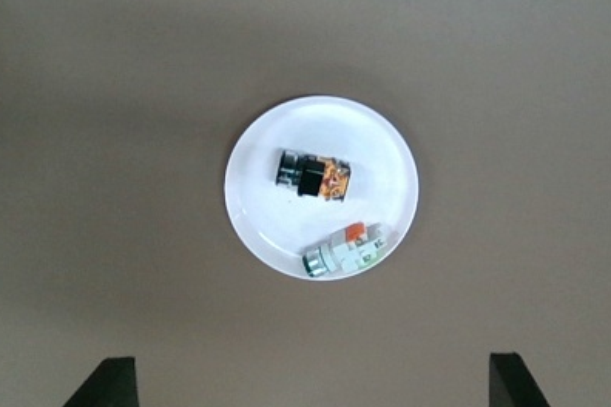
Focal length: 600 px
Straight-line range from the fingertips to the plate located at 374,156: forty-two centimetres.
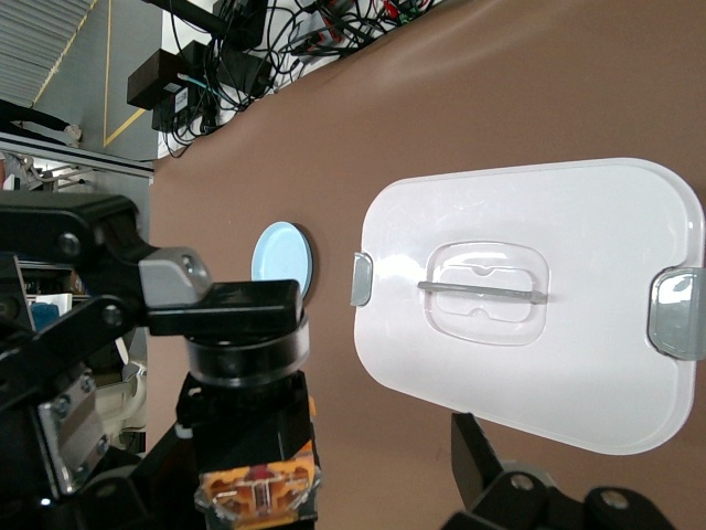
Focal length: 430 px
Straight-line range from the fingertips to the orange switch located at 258,494: three centimetres.
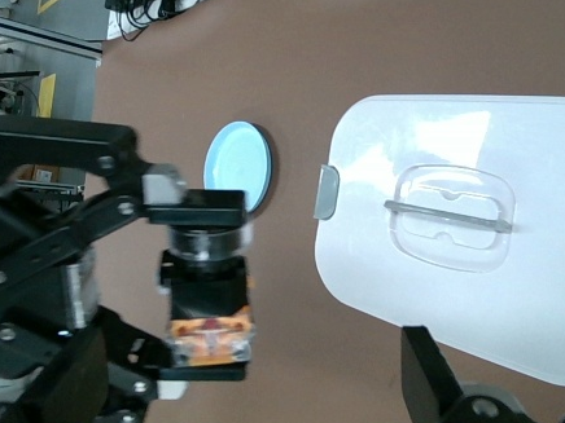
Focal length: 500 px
Straight-line range from the fingertips to the orange switch located at 207,336: eleven centimetres.
